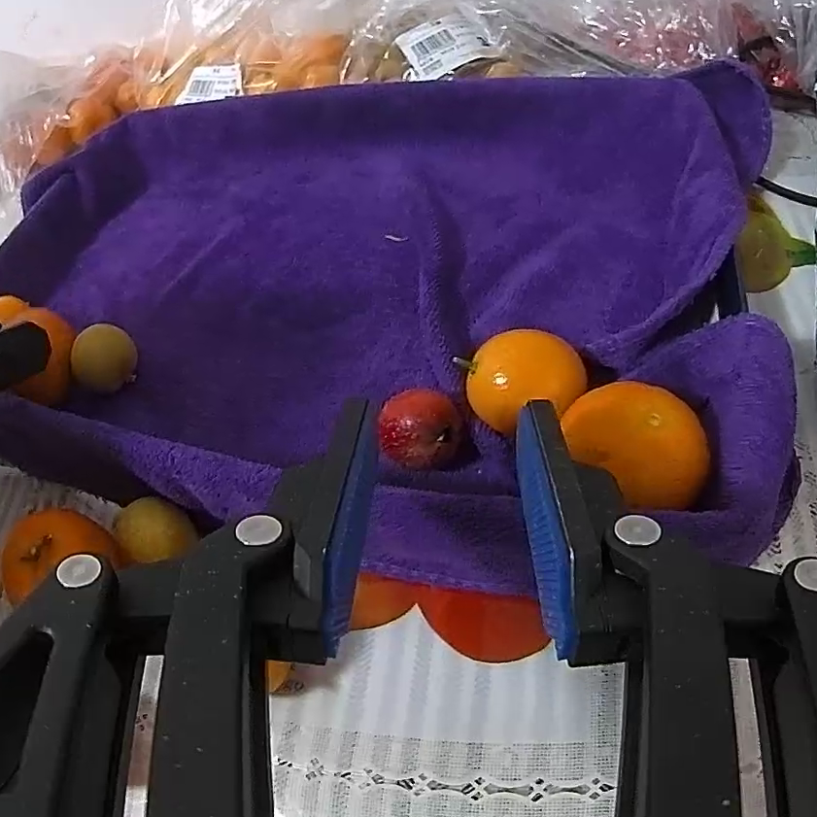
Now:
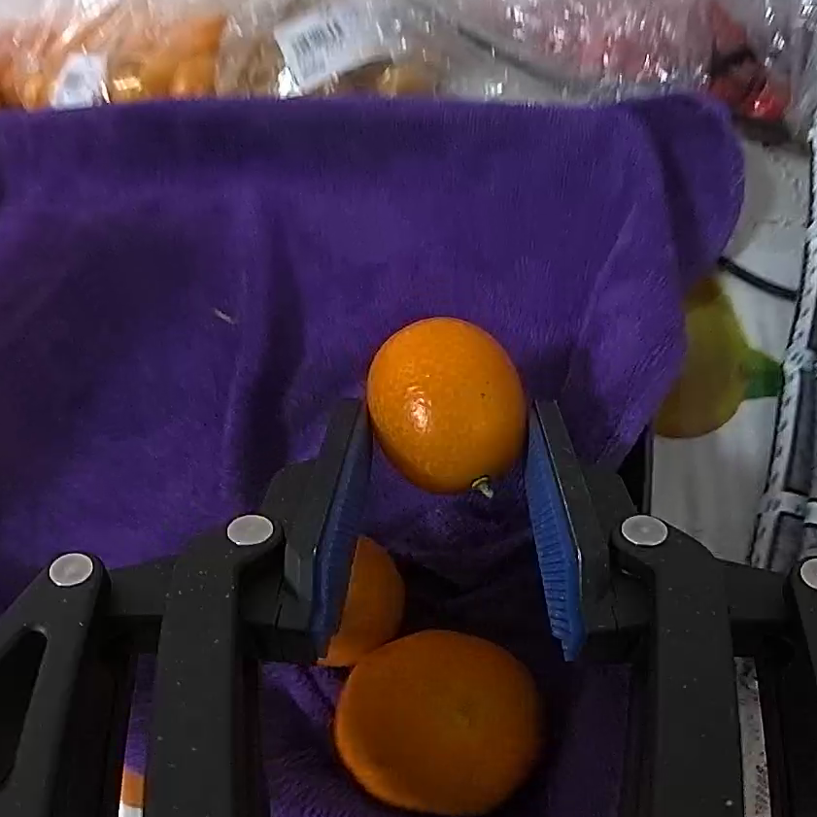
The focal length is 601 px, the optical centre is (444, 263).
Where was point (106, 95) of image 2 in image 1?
[241, 94]
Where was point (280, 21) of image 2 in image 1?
[397, 32]
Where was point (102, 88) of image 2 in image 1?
[236, 89]
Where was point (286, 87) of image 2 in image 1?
[411, 79]
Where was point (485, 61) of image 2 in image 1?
[571, 54]
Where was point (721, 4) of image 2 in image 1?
[741, 2]
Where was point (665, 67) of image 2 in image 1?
[705, 51]
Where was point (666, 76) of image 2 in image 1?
[707, 56]
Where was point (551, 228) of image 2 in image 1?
[637, 162]
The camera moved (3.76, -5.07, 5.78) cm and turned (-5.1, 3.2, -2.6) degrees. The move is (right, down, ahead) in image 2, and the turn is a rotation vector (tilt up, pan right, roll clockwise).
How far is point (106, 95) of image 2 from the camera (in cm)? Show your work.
Match in image 1: (241, 94)
Lens distortion: too large to triangulate
Depth ≈ 26.7 cm
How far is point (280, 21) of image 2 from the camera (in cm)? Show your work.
Match in image 1: (397, 32)
Lens distortion: too large to triangulate
Depth ≈ 25.5 cm
